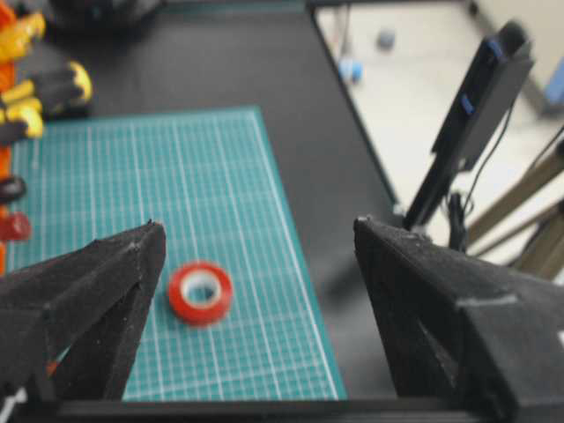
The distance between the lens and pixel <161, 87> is 27.5 in.
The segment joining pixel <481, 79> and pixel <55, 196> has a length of 16.8 in.
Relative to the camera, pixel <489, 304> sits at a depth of 3.7 in.
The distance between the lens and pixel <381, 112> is 70.3 in.
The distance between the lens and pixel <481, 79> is 17.6 in.
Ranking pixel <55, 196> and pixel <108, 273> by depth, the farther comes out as pixel <55, 196>.
